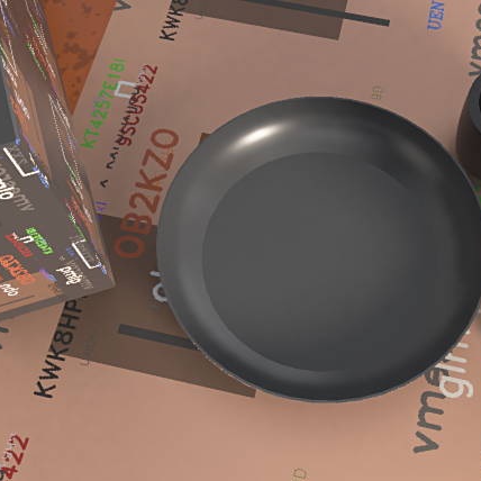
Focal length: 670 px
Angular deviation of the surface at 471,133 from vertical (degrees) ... 1°
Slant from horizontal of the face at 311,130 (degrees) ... 40°
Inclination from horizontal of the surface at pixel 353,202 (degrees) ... 0°
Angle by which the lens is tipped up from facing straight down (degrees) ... 24°
